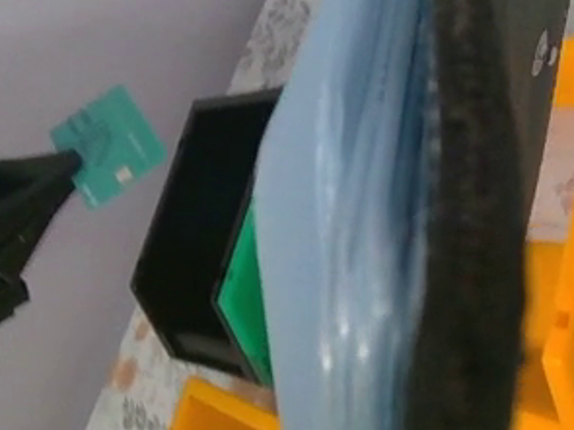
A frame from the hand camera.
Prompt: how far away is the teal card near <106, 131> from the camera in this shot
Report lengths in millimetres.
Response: 492

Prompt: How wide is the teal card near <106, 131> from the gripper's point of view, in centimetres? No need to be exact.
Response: 5

